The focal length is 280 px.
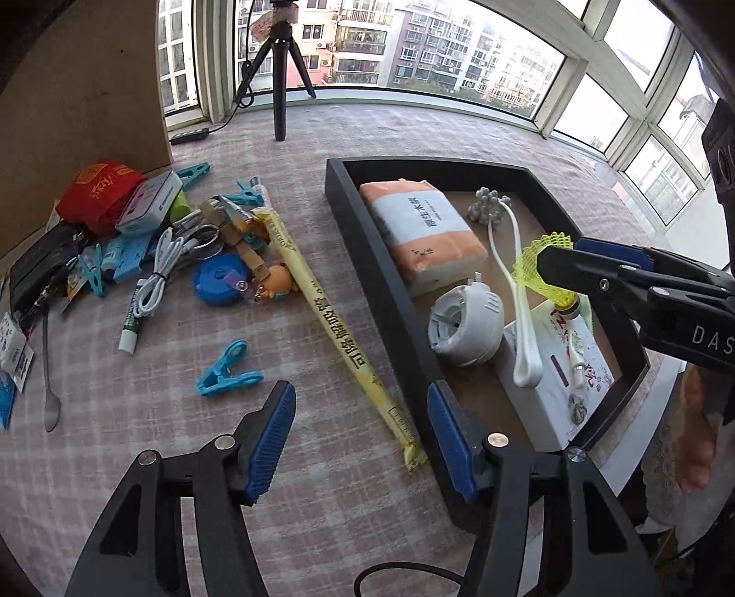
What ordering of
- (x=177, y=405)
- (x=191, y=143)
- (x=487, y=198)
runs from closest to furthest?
1. (x=177, y=405)
2. (x=487, y=198)
3. (x=191, y=143)

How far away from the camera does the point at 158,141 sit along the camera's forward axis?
26.0 cm

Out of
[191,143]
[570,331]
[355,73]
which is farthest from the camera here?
[355,73]

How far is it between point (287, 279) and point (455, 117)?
0.574m

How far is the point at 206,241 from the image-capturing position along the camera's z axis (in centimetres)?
22.2

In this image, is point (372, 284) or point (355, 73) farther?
point (355, 73)

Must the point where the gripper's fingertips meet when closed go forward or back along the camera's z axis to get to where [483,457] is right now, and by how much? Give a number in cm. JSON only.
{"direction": "back", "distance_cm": 6.0}

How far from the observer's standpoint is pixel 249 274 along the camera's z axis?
0.218m

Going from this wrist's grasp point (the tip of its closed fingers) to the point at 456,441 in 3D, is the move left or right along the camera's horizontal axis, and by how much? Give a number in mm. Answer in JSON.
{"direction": "right", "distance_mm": 30}

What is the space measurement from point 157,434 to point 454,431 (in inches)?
8.21

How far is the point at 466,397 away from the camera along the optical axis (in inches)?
8.39

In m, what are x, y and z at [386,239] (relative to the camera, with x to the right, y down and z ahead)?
(0.020, -0.060, 0.230)

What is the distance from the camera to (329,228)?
0.898ft

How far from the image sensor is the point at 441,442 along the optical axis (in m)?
0.093

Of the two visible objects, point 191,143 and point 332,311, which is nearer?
point 332,311

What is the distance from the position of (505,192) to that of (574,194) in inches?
11.04

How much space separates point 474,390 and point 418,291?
97 millimetres

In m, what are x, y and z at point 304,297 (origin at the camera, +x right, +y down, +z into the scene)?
(-0.049, -0.012, 0.233)

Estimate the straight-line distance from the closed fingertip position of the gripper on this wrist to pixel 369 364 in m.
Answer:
0.071

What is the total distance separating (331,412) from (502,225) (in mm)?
308

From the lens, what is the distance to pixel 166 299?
0.210m

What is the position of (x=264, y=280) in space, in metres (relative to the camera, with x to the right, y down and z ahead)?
(-0.078, -0.025, 0.215)

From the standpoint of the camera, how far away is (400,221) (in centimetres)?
22.5

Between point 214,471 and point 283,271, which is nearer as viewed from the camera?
point 214,471

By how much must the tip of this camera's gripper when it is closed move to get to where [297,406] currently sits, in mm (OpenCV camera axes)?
(-47, 34, 62)

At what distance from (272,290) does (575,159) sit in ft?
3.279

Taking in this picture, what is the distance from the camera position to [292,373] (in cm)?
20.3
